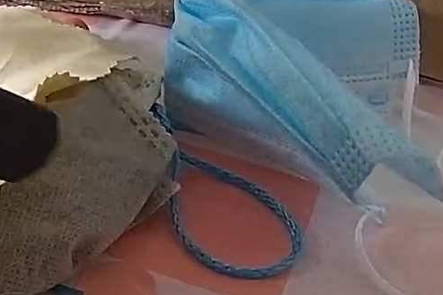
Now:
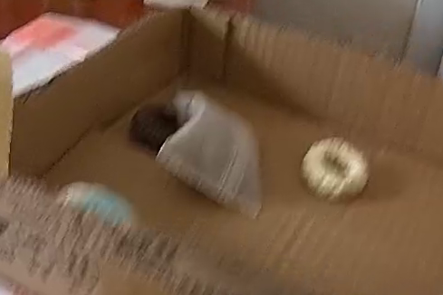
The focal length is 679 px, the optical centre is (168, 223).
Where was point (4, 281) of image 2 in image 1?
out of view
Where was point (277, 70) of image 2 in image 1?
out of view
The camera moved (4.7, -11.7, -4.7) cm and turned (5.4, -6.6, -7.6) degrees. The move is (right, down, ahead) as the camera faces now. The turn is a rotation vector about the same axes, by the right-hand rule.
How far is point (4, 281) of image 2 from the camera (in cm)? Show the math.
In image 1: out of view, so can't triangulate
Depth: about 34.7 cm
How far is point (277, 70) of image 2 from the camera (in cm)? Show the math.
In image 1: out of view, so can't triangulate
Depth: about 46.9 cm
